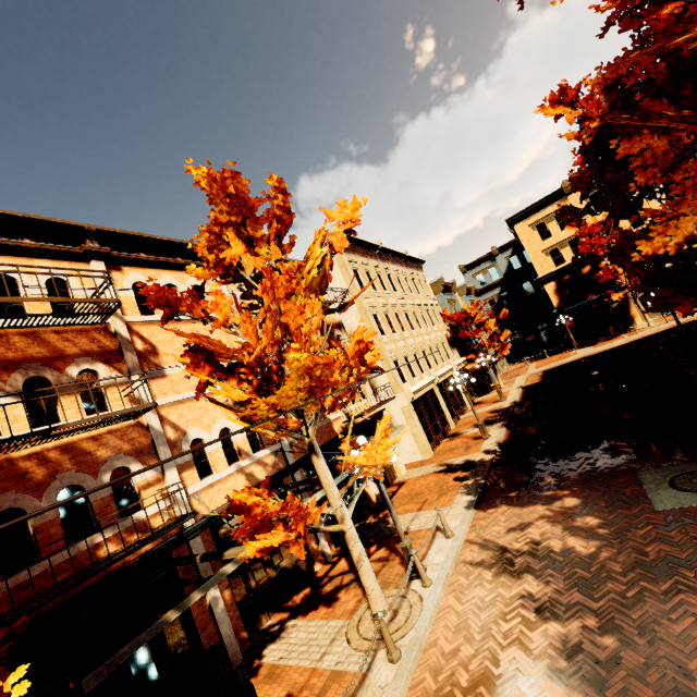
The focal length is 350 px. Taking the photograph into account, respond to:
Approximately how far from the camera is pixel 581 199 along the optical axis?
12.1 metres

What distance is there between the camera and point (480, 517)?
34.6 ft

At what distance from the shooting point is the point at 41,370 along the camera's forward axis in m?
7.75

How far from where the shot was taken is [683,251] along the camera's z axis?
9.40 metres

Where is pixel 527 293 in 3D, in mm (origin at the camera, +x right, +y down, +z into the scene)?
(24289, -7457, 47250)

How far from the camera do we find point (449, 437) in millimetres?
21172

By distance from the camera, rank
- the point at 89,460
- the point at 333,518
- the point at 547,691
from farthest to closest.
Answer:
the point at 333,518
the point at 89,460
the point at 547,691

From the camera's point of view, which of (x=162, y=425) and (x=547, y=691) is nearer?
(x=547, y=691)

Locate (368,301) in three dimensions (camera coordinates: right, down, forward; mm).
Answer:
(1183, -2782, 20469)

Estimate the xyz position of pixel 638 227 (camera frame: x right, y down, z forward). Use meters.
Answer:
(26.73, -11.18, 32.09)

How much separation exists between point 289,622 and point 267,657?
1.06 m

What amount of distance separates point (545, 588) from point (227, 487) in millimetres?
8081

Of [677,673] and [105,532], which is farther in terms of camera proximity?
[105,532]

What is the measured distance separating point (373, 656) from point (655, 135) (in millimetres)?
10585

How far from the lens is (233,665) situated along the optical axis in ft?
27.1

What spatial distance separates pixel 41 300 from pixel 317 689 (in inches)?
368

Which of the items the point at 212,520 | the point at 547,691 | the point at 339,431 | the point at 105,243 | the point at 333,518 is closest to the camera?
the point at 547,691

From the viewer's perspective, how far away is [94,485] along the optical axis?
7.67 metres

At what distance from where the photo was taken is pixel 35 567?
644 cm

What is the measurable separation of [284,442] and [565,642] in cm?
889

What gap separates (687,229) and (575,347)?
32940 mm

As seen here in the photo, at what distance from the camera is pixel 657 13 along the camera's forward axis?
185 inches

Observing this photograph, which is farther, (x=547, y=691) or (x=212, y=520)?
(x=212, y=520)
